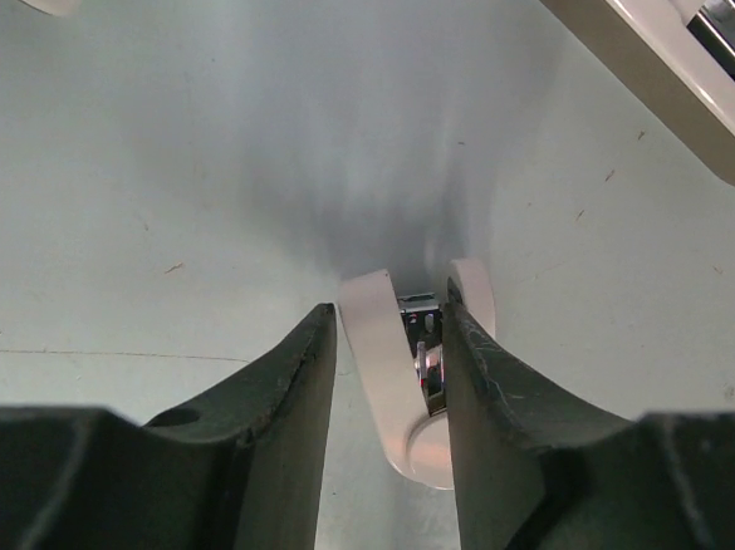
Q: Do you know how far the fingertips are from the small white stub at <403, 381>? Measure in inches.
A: About 0.7in.
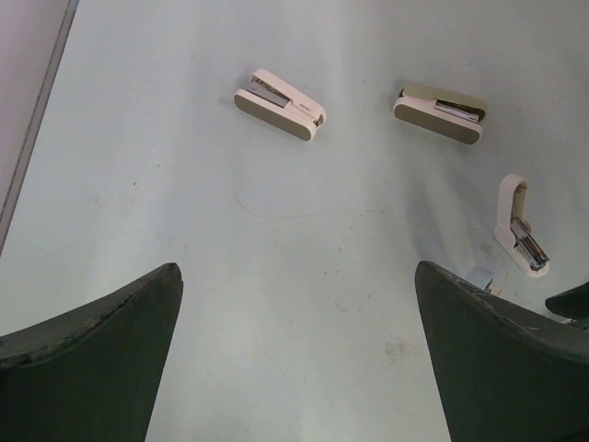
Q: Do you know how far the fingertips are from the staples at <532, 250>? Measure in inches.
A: About 13.5in.
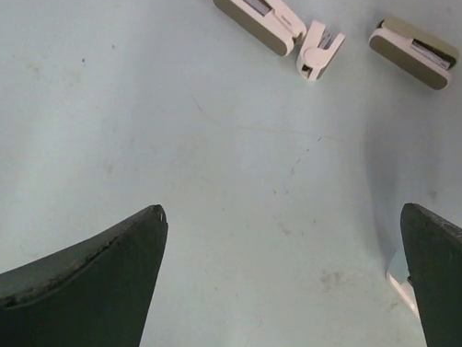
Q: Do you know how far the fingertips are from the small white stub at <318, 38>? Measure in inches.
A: About 12.6in.
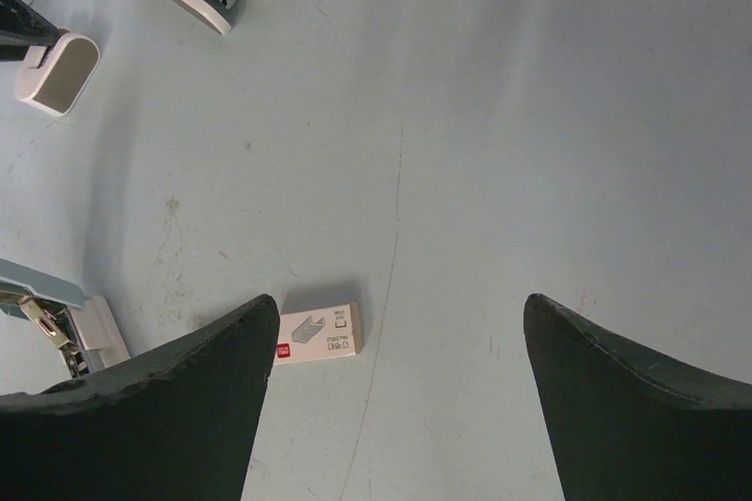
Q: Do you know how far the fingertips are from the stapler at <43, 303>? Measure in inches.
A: About 10.6in.
